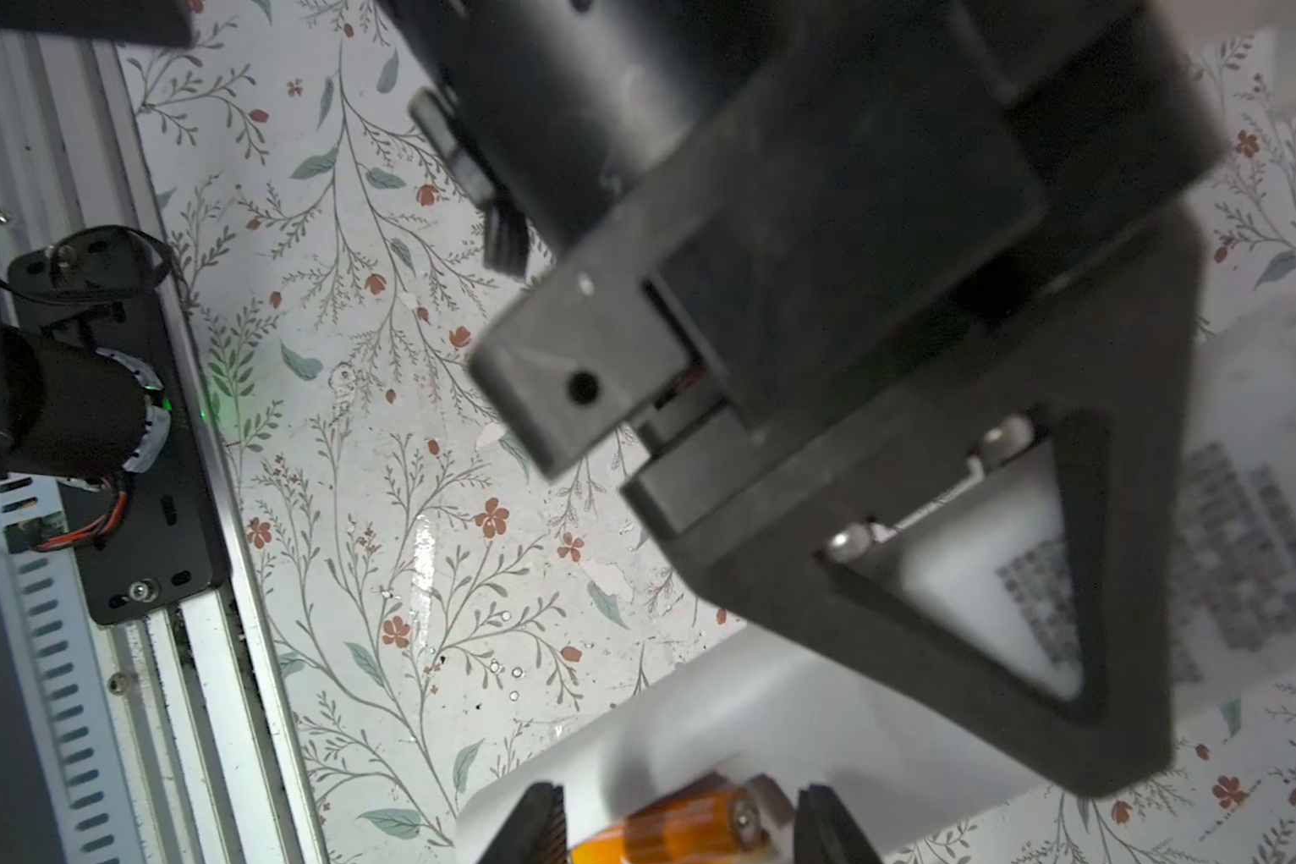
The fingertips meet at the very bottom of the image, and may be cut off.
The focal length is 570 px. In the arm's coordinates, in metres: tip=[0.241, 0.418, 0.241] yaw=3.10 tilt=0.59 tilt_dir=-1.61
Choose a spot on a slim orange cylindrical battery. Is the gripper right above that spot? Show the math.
Slim orange cylindrical battery: at (694, 830)
Going straight down, the gripper lands at: (675, 793)
Error right in the picture ≈ 0.003 m
Error up in the picture ≈ -0.004 m
Picture right, in the arm's axes = (cos(yaw), sin(yaw)) = (cos(3.10), sin(3.10)) = (-0.999, 0.042)
Picture up, in the arm's axes = (-sin(yaw), cos(yaw)) = (-0.042, -0.999)
Move = error right · picture right + error up · picture up = 0.003 · (-0.999, 0.042) + (-0.004) · (-0.042, -0.999) = (-0.003, 0.004) m
Goal = tip + move = (0.241, 0.418) + (-0.003, 0.004) = (0.238, 0.422) m
Distance to move = √((-0.003)² + 0.004²) = 0.005 m
Lined up (within 0.02 m)? 0.005 < 0.02, so yes
